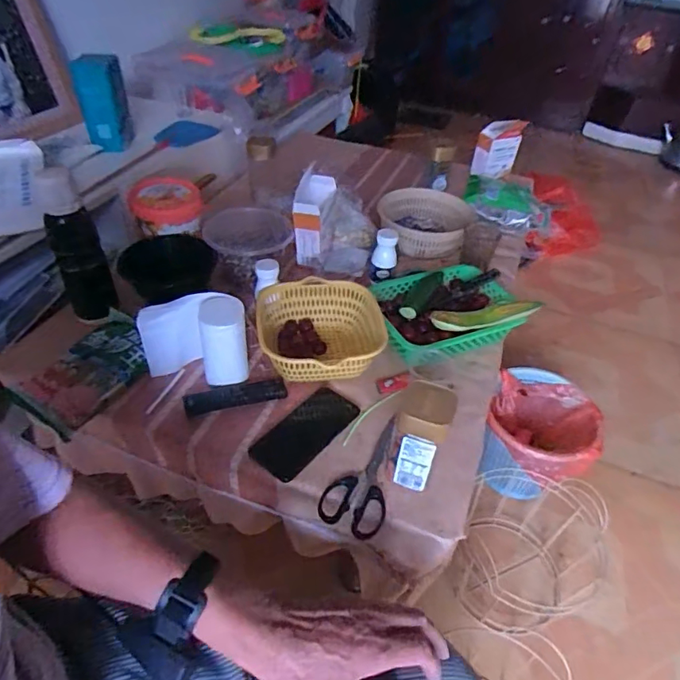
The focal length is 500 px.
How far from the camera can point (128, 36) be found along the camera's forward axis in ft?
4.84

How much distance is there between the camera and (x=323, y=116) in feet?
6.24

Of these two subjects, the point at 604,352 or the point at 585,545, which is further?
the point at 604,352

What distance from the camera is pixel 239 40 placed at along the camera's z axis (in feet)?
4.98

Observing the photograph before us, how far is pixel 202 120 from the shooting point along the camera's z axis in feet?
4.26

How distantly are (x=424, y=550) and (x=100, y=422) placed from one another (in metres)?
0.50

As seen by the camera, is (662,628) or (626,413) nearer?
(662,628)

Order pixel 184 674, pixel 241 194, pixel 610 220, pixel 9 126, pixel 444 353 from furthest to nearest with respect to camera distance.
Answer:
pixel 610 220
pixel 241 194
pixel 9 126
pixel 444 353
pixel 184 674

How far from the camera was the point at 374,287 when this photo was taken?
2.898 feet

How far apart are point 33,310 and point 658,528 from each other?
138.5 centimetres

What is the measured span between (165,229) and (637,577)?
1.16m

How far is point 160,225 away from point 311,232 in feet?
0.92

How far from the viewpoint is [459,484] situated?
2.196 feet

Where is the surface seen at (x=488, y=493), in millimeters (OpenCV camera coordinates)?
(334, 345, 1112)

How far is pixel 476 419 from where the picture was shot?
0.76m

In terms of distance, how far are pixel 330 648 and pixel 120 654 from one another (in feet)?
0.60

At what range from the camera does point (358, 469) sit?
0.67m

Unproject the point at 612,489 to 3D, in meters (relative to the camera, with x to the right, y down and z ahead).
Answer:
(0.642, 0.353, 1.166)

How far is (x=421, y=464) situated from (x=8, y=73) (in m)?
1.17

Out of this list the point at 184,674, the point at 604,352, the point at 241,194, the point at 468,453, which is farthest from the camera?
the point at 604,352

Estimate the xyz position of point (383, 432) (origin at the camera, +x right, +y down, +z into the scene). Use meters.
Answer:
(0.061, 0.130, 0.697)

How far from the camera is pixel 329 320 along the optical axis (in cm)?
86.8
